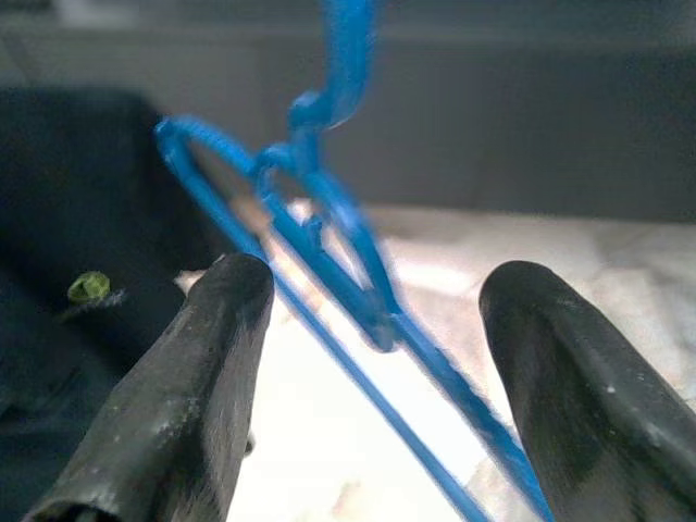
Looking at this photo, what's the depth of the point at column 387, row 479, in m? 0.756 metres.
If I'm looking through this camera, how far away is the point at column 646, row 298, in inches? 37.4 inches.
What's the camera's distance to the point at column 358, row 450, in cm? 78.5 centimetres.
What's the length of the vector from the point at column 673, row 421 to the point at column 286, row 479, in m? 0.804 metres.
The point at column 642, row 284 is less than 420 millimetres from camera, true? No.
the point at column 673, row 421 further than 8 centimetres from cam No.
